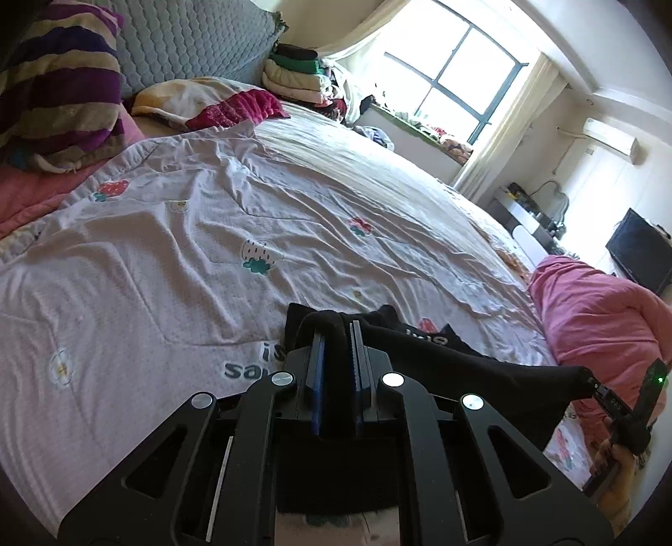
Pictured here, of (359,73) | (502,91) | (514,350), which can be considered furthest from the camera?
(502,91)

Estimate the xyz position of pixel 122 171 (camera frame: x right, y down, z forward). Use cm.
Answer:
(-36.2, -16.3, 30.6)

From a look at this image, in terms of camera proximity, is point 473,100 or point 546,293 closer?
point 546,293

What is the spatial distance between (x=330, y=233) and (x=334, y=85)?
1.91 meters

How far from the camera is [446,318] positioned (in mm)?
460

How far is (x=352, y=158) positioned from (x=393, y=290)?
721 mm

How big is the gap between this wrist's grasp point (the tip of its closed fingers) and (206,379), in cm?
14.6

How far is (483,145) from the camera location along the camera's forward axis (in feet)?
7.82

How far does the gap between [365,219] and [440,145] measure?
2.61 metres

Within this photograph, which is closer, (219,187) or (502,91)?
(219,187)

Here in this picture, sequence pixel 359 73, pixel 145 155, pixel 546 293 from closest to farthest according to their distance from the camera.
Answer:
1. pixel 145 155
2. pixel 546 293
3. pixel 359 73

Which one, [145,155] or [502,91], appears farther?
[502,91]

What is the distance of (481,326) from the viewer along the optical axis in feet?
1.60

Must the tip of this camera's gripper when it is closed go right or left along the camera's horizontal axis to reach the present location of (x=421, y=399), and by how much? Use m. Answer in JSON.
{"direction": "right", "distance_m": 0.025}

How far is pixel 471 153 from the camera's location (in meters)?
2.54

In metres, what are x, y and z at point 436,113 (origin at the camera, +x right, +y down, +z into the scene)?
(1.357, -2.072, 2.832)

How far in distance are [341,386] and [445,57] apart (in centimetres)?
385.4

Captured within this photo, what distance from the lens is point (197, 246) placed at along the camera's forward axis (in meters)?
0.30

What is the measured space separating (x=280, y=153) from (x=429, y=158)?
2523 millimetres

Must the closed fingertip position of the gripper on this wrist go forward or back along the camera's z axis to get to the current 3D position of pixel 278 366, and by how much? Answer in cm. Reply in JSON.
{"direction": "forward", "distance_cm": 10.5}

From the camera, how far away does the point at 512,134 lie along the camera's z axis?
7.115 feet

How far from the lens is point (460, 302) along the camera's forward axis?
50.9 cm

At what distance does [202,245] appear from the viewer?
30.7 centimetres

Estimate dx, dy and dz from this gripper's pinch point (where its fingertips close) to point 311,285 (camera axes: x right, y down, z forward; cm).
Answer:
(-3.2, -1.1, 22.3)

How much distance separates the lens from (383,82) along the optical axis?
101.58 inches

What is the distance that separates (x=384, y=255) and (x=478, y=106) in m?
3.60

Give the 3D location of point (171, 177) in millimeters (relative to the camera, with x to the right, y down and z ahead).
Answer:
(-278, -154, 359)
